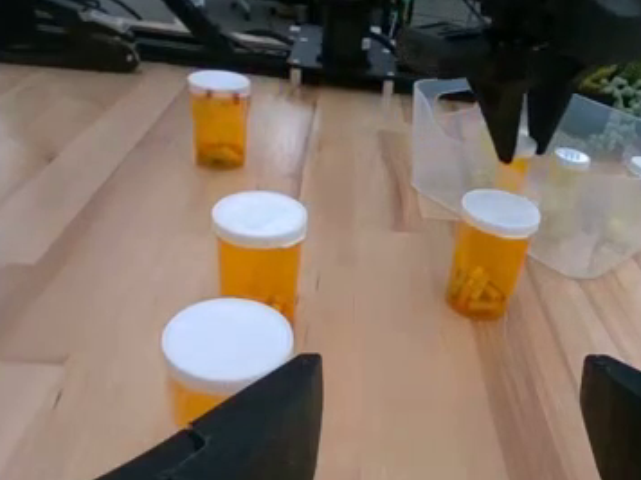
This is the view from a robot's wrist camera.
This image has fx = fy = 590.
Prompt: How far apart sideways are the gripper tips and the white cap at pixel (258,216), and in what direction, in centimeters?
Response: It comes to 8.5 centimeters left.

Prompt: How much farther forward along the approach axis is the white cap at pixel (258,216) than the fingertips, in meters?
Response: Estimated 0.185 meters.

